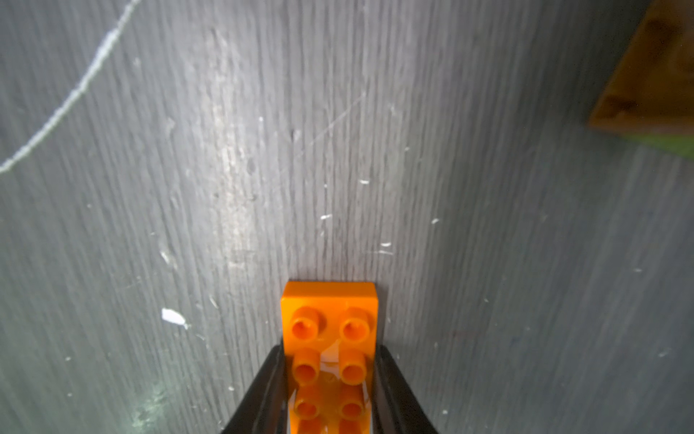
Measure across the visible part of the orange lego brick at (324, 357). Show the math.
Actual span ≈ 3.0 cm
Edge pixels: (286, 357), (373, 357)
Span in the image = 373 - 286 = 87 px
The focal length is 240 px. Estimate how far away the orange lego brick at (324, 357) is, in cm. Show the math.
Distance from the camera = focal length · actual span / span in the image = 240 · 3.0 / 87 = 8.3 cm
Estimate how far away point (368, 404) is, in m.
0.088
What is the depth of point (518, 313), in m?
0.087
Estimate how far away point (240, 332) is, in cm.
9.4
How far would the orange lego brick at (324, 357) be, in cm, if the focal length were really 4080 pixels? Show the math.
Distance from the camera = focal length · actual span / span in the image = 4080 · 3.0 / 87 = 140.7 cm
